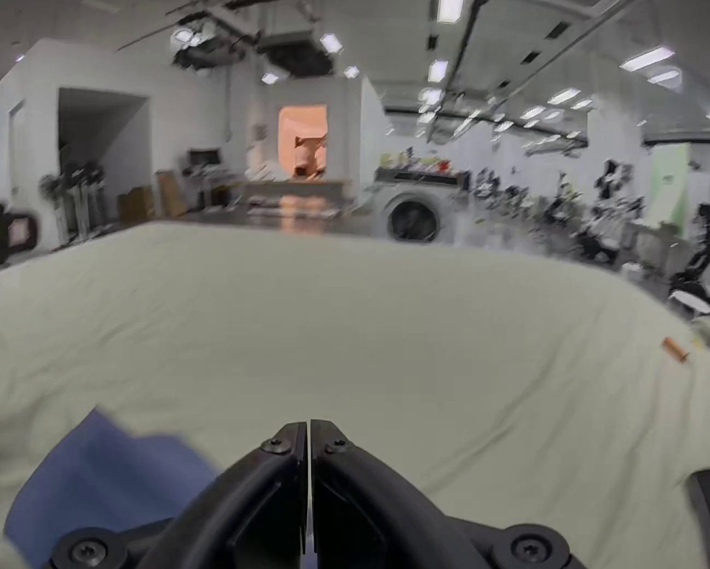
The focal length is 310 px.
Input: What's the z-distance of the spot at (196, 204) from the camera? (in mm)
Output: 5593
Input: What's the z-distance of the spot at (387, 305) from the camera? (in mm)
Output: 545
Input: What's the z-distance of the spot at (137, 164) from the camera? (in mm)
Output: 4416
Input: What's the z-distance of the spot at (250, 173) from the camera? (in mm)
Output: 2243
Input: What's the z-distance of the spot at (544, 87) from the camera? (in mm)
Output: 5980
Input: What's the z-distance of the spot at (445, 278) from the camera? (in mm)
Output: 704
